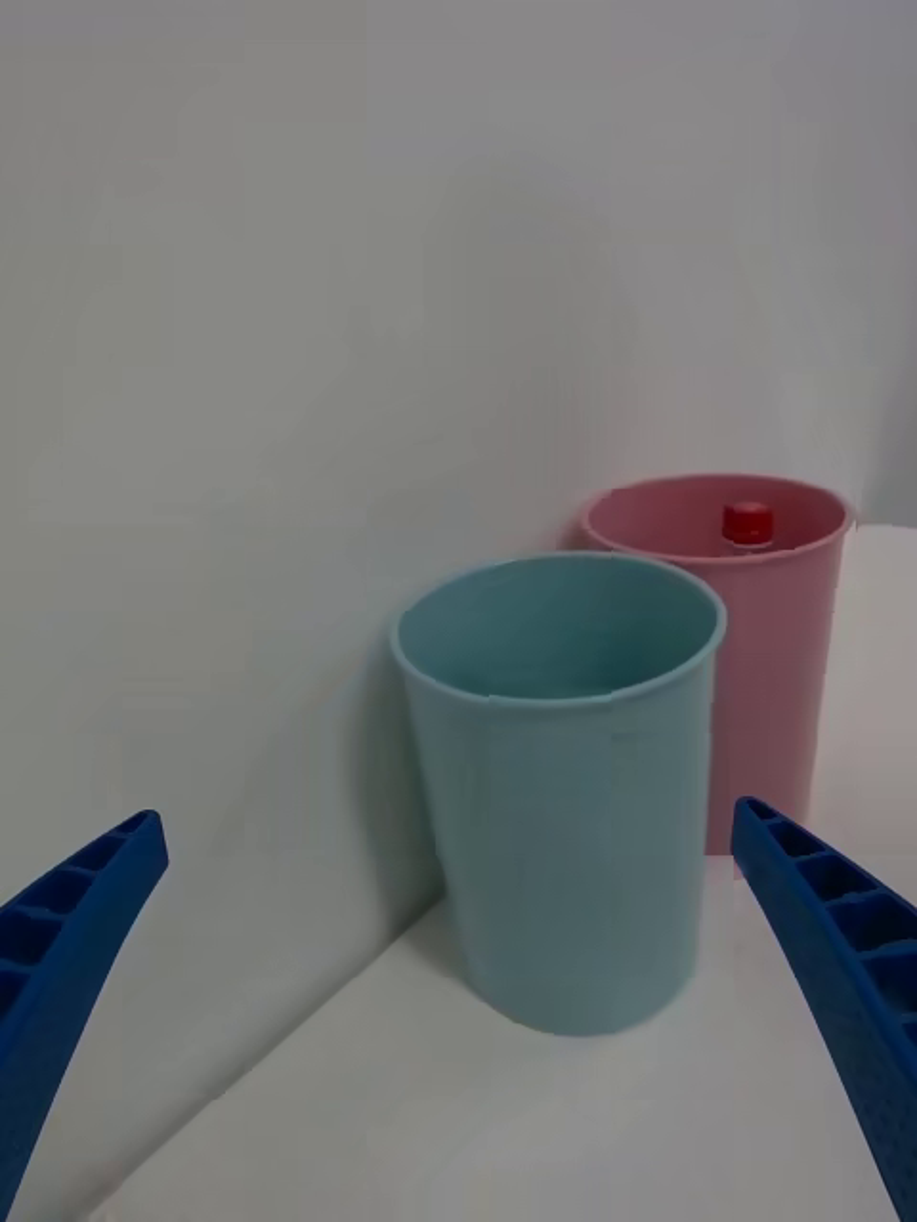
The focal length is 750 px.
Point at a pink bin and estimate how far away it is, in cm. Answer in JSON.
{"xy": [793, 631], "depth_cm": 44.2}
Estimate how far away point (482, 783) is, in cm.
34.4
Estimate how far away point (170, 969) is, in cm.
37.5
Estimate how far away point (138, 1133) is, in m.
0.382
